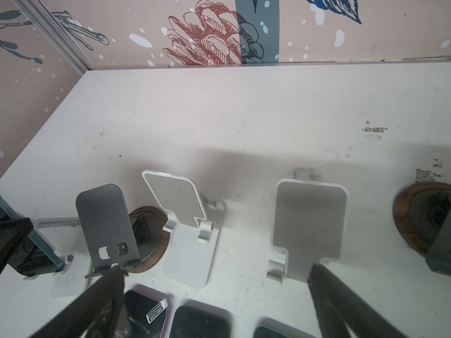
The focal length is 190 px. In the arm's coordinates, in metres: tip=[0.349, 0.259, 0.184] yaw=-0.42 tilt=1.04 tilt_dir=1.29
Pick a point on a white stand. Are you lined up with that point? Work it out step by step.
White stand: pixel (194, 214)
Spot straight below the gripper: (249, 284)
Gap right in the image ≈ -0.052 m
Gap up in the image ≈ 0.067 m
Image right, in the arm's axes = (cos(yaw), sin(yaw)) = (cos(-0.42), sin(-0.42)) = (0.913, -0.408)
Image up, in the arm's axes = (-sin(yaw), cos(yaw)) = (0.408, 0.913)
Move = gap right * image right + gap up * image up = -0.052 * (0.913, -0.408) + 0.067 * (0.408, 0.913) = (-0.020, 0.082) m
Target = tip + move = (0.349, 0.259) + (-0.020, 0.082) = (0.329, 0.341) m
Distance to move = sqrt((-0.020)^2 + 0.082^2) = 0.084 m
Lined up (within 0.02 m)? 0.084 >= 0.02, so no
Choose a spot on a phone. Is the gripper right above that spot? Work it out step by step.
Phone: pixel (34, 262)
Spot straight below the gripper: (249, 284)
Gap right in the image ≈ -0.275 m
Gap up in the image ≈ 0.026 m
Image right, in the arm's axes = (cos(yaw), sin(yaw)) = (cos(-0.42), sin(-0.42)) = (0.913, -0.408)
Image up, in the arm's axes = (-sin(yaw), cos(yaw)) = (0.408, 0.913)
Move = gap right * image right + gap up * image up = -0.275 * (0.913, -0.408) + 0.026 * (0.408, 0.913) = (-0.240, 0.136) m
Target = tip + move = (0.349, 0.259) + (-0.240, 0.136) = (0.109, 0.395) m
Distance to move = sqrt((-0.240)^2 + 0.136^2) = 0.276 m
Lined up (within 0.02 m)? 0.276 >= 0.02, so no
